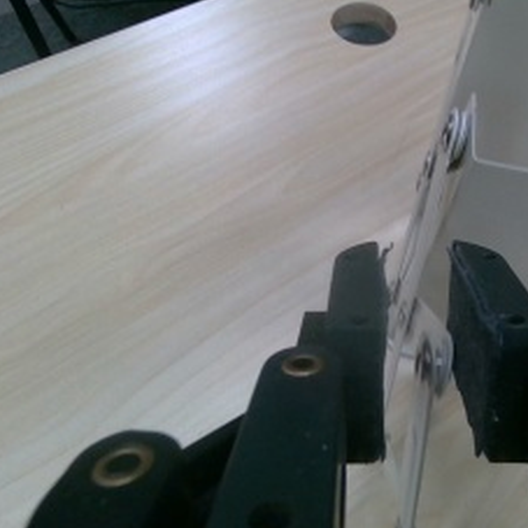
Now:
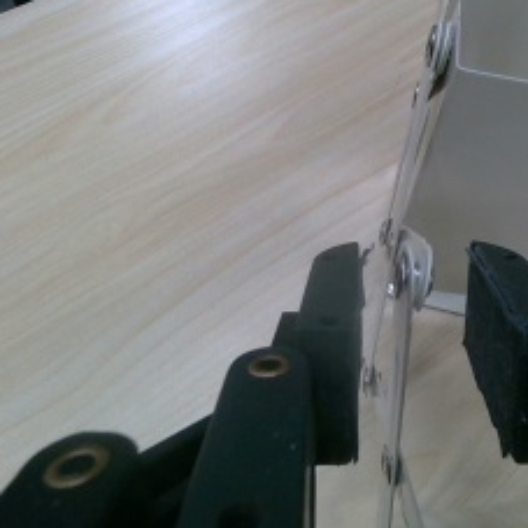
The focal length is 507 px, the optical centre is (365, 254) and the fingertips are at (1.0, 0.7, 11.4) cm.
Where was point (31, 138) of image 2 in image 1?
[47, 187]
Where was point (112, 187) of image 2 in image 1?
[125, 237]
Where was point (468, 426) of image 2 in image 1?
[471, 486]
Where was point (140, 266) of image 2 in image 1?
[150, 316]
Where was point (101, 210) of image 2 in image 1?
[112, 260]
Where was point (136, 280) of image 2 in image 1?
[145, 330]
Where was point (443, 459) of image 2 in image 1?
[446, 521]
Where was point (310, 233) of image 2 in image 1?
[318, 286]
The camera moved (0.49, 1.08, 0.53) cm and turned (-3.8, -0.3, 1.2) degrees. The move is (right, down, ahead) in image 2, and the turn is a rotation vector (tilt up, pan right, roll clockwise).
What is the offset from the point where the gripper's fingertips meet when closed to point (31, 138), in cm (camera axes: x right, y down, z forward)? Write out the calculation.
Match in image 1: (47, 187)
Lens distortion: small
Without the rotation = (47, 187) rotated by (3.8, 0.3, -1.2) degrees = (46, 159)
Disparity in y = 159 - 138 = 21 px
Pixels from centre = 159 - 254 = -95 px
Depth = (focal length · move down - pixels from centre · move ahead) / disparity = (507 · 1.08 - (-95) · 0.53) / 21 = (547.56 - (-50.35)) / 21 = 597.91 / 21 = 28.5 cm
Right of the camera ≈ -19.0 cm
Down from the camera ≈ -6.6 cm
Offset = (right, down, depth) - fingertips = (-19.0, -6.6, 28.5) - (1.0, 0.7, 11.4) = (-20.0, -7.3, 17.1) cm
Between the fingers? no
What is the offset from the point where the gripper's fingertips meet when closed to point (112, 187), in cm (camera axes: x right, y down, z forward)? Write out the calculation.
Match in image 1: (125, 237)
Lens distortion: small
Without the rotation = (125, 237) rotated by (3.8, 0.3, -1.2) degrees = (127, 208)
Disparity in y = 208 - 187 = 21 px
Pixels from centre = 208 - 254 = -46 px
Depth = (focal length · move down - pixels from centre · move ahead) / disparity = (507 · 1.08 - (-46) · 0.53) / 21 = (547.56 - (-24.38)) / 21 = 571.94 / 21 = 27.2 cm
Right of the camera = (x - centre x) · depth / focal length = (112 - 365) · 27.2 / 507 = -13.6 cm
Down from the camera = (y - centre y) · depth / focal length = (187 - 254) · 27.2 / 507 = -3.6 cm
Offset = (right, down, depth) - fingertips = (-13.6, -3.6, 27.2) - (1.0, 0.7, 11.4) = (-14.6, -4.3, 15.8) cm
Between the fingers? no
